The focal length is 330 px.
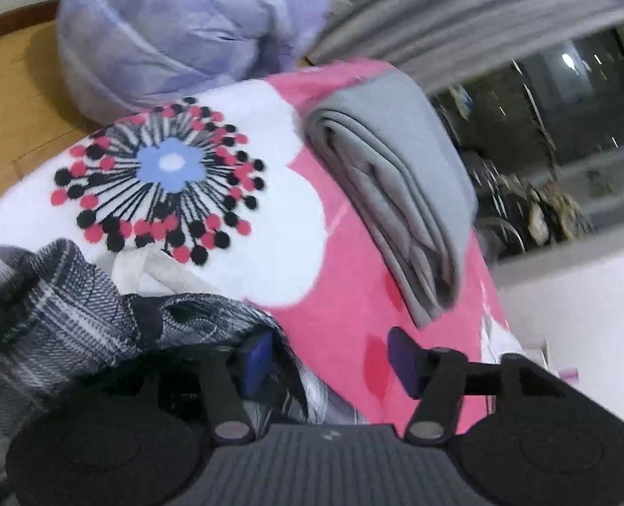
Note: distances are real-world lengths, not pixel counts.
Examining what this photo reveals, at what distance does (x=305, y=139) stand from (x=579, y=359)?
1.979 m

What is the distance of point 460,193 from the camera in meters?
0.358

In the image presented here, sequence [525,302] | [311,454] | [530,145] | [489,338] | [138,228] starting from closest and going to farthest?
[311,454] < [138,228] < [489,338] < [525,302] < [530,145]

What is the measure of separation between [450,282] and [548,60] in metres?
3.036

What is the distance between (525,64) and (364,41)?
198.3cm

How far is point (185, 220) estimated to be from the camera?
0.537 feet

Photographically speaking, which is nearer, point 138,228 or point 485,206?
point 138,228

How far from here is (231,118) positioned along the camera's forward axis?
8.49 inches

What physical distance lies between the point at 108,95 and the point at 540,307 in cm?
201.1

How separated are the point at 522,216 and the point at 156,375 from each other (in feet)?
7.208

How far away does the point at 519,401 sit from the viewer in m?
0.060

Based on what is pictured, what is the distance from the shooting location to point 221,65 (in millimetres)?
473

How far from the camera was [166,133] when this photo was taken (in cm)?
17.6

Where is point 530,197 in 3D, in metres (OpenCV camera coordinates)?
(1.358, -0.353, 1.723)

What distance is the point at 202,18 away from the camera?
367mm

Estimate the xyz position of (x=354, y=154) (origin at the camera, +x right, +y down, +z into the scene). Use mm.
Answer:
(34, -81, 261)

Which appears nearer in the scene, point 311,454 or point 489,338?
point 311,454

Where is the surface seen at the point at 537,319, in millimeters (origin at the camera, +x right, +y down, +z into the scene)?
(1267, 373, 1522)

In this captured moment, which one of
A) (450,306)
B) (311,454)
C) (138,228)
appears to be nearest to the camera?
(311,454)

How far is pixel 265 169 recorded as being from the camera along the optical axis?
21.8 centimetres

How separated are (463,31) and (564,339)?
166.1cm

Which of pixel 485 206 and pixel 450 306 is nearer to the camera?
pixel 450 306

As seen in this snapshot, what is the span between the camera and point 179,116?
0.616 feet
